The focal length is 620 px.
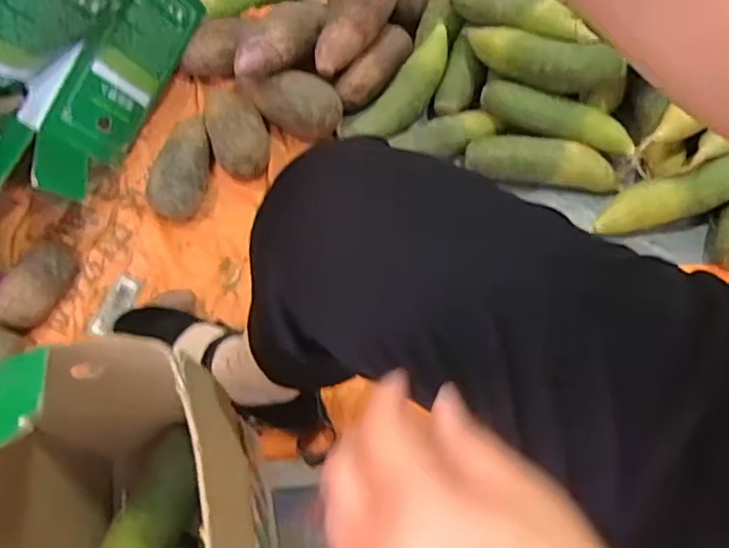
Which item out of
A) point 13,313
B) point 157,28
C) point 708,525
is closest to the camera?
point 708,525

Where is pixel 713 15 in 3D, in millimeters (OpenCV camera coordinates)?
(164, -121, 288)

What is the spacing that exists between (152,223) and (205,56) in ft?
0.818

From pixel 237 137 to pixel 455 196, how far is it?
0.491m

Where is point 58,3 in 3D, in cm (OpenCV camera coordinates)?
(-32.4, -28.6, 66.4)

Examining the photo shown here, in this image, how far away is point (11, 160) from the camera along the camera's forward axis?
788 mm

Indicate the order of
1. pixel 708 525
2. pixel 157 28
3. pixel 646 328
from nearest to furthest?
1. pixel 708 525
2. pixel 646 328
3. pixel 157 28

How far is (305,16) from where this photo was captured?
2.835 feet

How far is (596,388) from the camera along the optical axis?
355mm

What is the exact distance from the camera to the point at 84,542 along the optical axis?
0.531m

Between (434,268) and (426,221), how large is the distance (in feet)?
0.097

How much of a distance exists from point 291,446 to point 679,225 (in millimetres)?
548

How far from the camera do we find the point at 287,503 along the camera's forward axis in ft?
2.015

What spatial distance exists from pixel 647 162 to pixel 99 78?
0.691m

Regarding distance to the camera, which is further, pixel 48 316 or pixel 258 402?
pixel 48 316

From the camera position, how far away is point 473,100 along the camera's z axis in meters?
0.858

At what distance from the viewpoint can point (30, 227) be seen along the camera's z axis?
0.830 meters

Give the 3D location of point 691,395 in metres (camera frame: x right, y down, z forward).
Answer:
(0.183, 0.068, 0.339)

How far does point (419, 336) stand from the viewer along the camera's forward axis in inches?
15.35

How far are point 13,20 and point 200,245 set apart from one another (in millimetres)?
313

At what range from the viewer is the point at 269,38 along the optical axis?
0.789m

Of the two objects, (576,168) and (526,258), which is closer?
(526,258)

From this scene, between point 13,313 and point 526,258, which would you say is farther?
point 13,313
